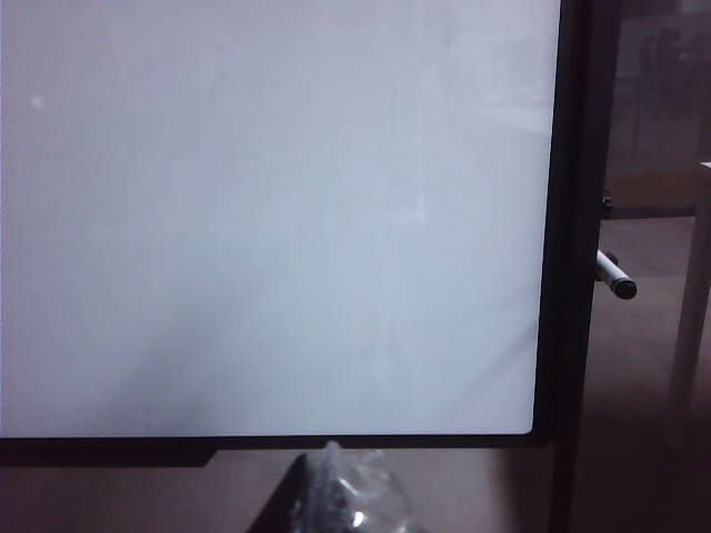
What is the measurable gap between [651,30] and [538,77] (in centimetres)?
291.0

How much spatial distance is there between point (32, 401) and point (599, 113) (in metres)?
0.576

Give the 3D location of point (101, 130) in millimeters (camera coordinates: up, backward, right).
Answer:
(107, -404, -207)

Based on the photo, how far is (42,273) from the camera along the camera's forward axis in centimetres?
45.6

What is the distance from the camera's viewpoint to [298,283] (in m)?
0.441

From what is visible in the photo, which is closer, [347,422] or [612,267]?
[612,267]

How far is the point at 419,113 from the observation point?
0.382 metres

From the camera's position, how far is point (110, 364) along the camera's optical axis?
0.487 meters

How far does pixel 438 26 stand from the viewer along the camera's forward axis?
14.16 inches

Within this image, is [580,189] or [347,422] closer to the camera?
[580,189]

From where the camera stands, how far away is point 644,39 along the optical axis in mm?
2687

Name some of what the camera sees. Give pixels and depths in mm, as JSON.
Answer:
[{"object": "whiteboard", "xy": [268, 212], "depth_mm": 419}, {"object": "black cap", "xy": [627, 290], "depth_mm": 374}]

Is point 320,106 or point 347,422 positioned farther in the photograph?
point 347,422

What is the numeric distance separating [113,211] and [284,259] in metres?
0.149

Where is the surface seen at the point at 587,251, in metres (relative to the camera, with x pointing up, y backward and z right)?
(0.011, -0.398, 0.177)

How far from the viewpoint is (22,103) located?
401 millimetres

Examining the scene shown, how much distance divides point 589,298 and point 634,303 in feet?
6.159

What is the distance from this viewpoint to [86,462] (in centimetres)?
50.4
